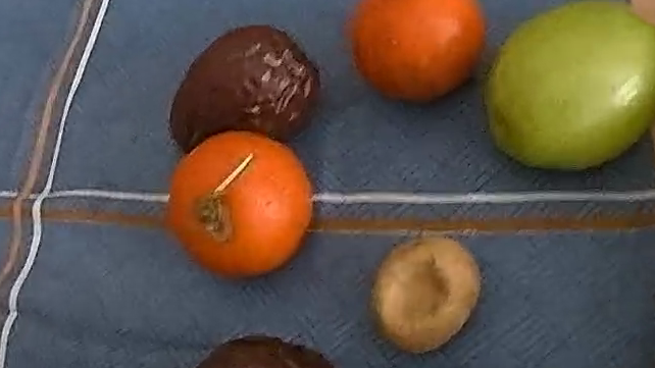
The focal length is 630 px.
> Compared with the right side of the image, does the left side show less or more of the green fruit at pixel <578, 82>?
Less.
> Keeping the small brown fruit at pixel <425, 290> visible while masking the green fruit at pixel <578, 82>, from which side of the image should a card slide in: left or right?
Right.
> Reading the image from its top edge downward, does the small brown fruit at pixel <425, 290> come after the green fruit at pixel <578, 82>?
Yes.
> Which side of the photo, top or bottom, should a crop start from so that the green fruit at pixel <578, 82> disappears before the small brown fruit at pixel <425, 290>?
Top.
